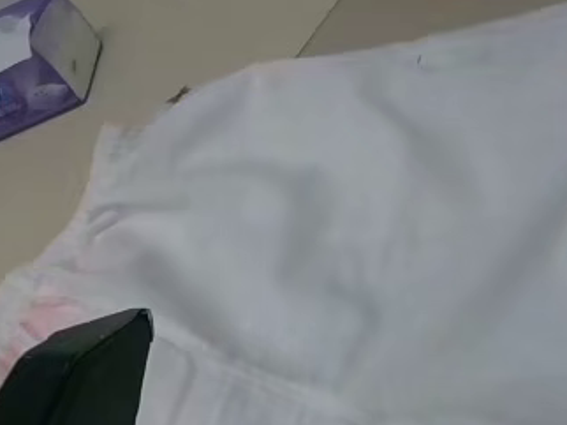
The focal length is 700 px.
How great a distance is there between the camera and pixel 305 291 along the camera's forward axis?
29.9 centimetres

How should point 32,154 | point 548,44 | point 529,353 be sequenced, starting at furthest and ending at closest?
point 32,154, point 548,44, point 529,353

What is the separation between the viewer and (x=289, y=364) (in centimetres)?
27.0

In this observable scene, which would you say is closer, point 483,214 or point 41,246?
point 483,214

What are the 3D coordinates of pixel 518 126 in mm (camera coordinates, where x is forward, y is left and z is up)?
(311, -104, 38)

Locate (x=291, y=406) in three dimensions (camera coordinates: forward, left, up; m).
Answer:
(0.254, -0.003, -0.072)

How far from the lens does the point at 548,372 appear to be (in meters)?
0.224

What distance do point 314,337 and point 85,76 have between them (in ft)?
1.244

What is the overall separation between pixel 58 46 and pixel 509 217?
16.09 inches

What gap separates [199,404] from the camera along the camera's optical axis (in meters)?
0.275

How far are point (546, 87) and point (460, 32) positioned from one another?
7.9 centimetres

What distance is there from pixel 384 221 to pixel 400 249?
0.021 meters

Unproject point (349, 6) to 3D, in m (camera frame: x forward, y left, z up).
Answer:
(0.481, -0.045, 0.136)

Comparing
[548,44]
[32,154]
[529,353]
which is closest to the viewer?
[529,353]

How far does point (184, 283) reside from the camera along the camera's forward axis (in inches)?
13.48

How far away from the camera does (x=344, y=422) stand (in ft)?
0.781

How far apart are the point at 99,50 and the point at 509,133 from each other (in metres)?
0.422

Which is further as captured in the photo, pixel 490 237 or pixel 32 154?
pixel 32 154

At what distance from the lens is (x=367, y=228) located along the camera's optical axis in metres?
0.310

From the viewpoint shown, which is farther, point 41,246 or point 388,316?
point 41,246

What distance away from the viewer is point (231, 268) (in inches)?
13.16

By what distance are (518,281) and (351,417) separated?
80mm

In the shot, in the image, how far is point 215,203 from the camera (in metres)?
0.381
